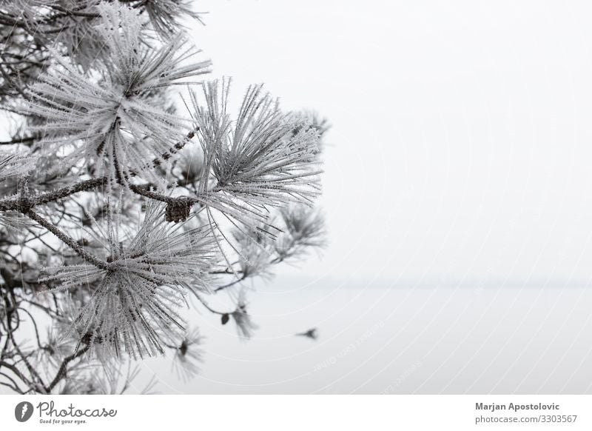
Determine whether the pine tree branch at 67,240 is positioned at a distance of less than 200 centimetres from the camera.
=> yes
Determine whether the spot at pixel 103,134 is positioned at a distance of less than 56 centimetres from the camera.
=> no
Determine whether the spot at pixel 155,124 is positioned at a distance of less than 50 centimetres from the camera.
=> no
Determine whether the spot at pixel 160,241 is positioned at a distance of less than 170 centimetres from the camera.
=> yes
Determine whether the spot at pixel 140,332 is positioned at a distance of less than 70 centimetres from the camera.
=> no
